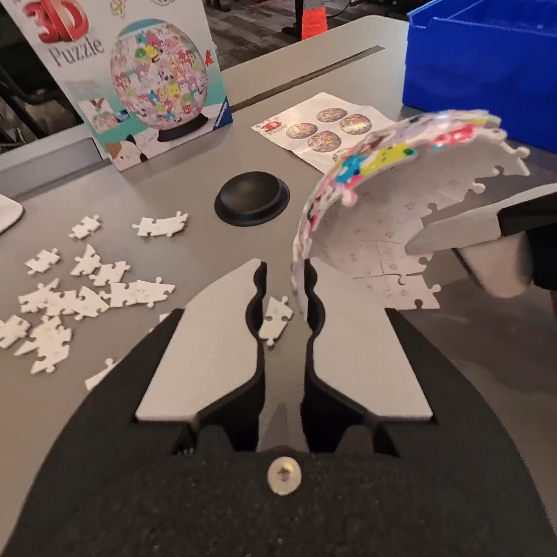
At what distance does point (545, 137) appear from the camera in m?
0.306

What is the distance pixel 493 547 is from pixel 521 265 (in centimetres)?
16.9

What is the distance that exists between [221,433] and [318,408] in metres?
0.026

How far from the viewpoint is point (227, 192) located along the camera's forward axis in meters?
0.332

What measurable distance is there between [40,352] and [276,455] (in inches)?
11.60

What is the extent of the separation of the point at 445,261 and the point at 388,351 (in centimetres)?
21.6

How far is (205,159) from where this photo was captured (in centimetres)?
40.4

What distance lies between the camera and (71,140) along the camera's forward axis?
0.494m

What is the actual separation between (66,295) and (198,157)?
247 millimetres

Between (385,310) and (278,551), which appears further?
(385,310)

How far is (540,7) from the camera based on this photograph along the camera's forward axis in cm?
37.6

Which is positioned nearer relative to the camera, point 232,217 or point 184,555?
point 184,555

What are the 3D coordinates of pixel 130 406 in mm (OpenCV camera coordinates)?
(-34, 30, 65)

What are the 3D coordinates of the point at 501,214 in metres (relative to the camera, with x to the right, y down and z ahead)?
(0.122, -0.035, 0.147)

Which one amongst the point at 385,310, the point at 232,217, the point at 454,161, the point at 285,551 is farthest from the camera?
the point at 232,217

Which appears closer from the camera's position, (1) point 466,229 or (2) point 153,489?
(2) point 153,489

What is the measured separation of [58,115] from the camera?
86.52 inches

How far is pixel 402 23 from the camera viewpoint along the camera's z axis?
0.606 m

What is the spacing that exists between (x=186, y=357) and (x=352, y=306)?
5.5 centimetres

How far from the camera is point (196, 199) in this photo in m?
0.354

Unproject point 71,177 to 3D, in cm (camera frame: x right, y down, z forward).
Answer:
(-30.3, -14.9, 42.5)

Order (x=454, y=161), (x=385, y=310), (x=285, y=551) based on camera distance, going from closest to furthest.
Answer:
(x=285, y=551), (x=385, y=310), (x=454, y=161)

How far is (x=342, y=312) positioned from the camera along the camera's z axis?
91 mm
